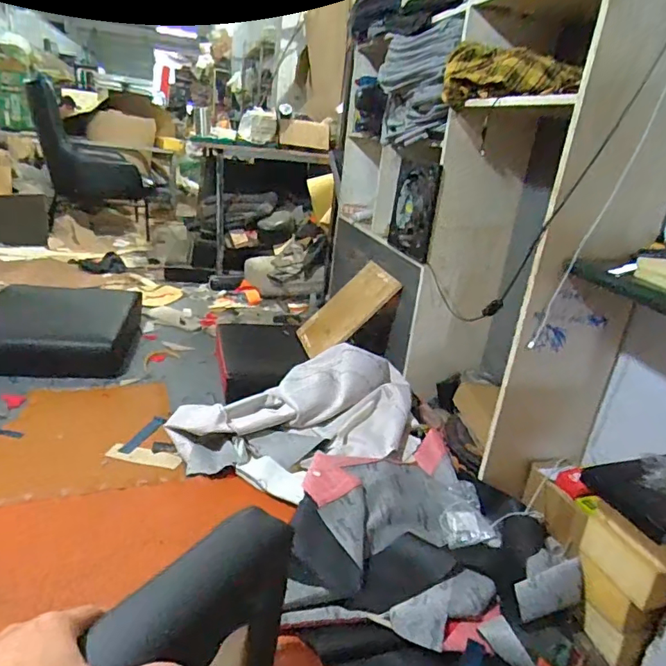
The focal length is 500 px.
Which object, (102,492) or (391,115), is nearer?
(102,492)

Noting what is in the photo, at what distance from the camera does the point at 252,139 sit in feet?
8.783

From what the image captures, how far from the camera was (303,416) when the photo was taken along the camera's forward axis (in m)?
1.441

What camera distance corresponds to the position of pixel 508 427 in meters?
1.237

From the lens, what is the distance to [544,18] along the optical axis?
1326 mm

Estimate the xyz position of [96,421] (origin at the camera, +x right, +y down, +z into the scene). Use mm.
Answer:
(-695, 259, 1468)

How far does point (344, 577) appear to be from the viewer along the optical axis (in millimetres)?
1024

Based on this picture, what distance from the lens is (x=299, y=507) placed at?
1162 mm

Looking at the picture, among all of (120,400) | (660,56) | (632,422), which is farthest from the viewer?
(120,400)

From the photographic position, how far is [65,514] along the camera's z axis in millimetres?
1141

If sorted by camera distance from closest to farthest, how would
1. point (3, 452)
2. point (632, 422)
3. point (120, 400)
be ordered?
point (632, 422), point (3, 452), point (120, 400)

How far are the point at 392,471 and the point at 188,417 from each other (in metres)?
0.575

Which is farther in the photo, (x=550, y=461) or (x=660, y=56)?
(x=550, y=461)

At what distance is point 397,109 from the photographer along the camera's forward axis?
5.478 ft

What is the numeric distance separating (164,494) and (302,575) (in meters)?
0.412

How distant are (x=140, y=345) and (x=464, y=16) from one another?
62.26 inches

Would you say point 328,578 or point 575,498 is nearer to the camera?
point 328,578

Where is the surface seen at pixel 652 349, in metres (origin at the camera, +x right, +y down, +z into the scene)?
(0.662, 0.034, 1.036)

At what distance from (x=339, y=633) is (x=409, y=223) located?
1.243 metres

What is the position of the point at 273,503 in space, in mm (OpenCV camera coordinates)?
(-144, 414, 1209)

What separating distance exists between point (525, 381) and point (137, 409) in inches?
44.30

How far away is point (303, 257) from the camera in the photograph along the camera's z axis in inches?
103.71

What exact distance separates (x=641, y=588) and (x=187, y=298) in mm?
2192
